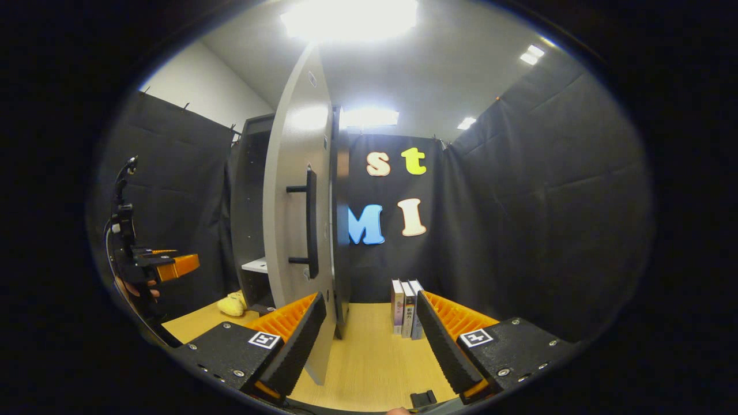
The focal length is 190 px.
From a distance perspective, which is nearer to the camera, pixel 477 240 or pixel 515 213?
pixel 515 213

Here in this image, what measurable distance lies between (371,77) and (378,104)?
8.83 inches

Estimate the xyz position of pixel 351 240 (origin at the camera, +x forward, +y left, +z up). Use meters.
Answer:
(0.435, 0.044, -0.078)

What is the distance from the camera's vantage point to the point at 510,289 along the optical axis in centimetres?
22.5

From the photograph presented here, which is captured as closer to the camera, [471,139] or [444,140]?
[471,139]

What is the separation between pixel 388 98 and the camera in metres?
0.76

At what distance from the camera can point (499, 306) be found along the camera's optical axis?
238 mm

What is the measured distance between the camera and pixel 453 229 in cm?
39.9

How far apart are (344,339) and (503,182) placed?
402mm

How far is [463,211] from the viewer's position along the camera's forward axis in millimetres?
384

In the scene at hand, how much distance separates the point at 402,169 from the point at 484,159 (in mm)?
227

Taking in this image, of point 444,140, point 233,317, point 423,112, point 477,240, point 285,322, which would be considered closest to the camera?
point 285,322

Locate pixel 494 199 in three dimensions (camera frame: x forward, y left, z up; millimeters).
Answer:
(290, -235, 27)

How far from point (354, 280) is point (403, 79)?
879 millimetres

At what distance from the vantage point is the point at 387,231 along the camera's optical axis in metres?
0.44

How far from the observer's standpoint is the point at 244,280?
20.0 centimetres

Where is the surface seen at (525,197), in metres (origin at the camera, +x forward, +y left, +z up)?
(0.214, -0.246, 0.026)

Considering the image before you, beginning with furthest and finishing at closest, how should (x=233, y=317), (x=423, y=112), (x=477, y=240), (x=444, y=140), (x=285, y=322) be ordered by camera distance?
1. (x=423, y=112)
2. (x=444, y=140)
3. (x=477, y=240)
4. (x=233, y=317)
5. (x=285, y=322)

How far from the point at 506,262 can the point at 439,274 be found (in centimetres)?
19.1

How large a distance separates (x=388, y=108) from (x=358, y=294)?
0.96m

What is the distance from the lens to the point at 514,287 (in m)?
0.22

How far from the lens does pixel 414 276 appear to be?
41.4 cm

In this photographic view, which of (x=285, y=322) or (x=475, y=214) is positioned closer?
(x=285, y=322)
